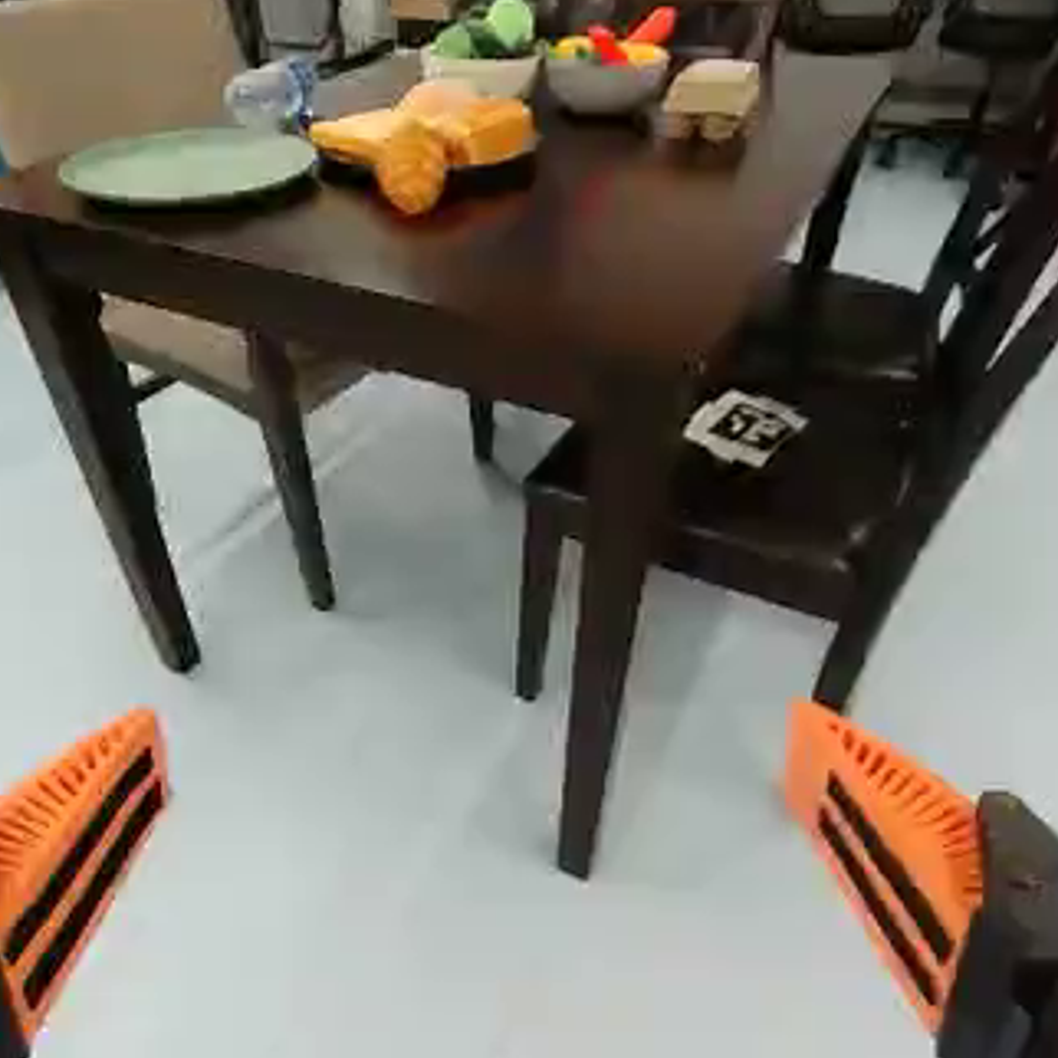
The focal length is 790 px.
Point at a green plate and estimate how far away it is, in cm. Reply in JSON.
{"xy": [192, 162], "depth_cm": 83.4}
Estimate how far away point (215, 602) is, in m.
1.348
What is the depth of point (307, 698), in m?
1.191
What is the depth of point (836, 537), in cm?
80.9
